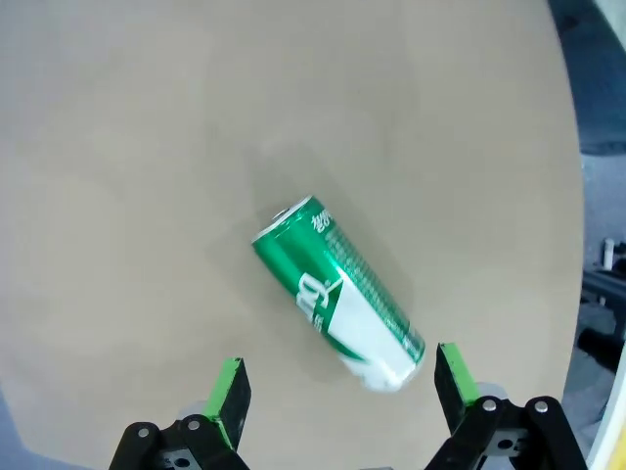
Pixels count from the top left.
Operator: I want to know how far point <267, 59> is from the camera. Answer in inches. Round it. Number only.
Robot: 9
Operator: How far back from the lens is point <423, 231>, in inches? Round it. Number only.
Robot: 10
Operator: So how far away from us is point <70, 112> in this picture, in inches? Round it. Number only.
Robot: 10
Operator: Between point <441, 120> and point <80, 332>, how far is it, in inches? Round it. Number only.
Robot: 14
